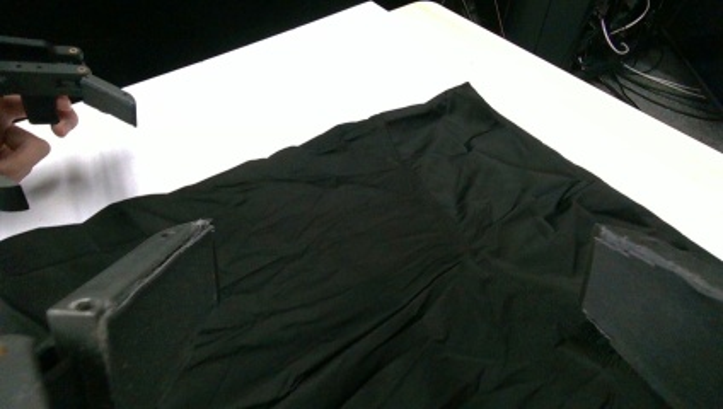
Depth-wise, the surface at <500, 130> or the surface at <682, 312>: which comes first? surface at <682, 312>
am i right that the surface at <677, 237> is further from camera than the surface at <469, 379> yes
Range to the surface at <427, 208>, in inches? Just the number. 11.0
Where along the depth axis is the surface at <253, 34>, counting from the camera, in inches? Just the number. 20.6
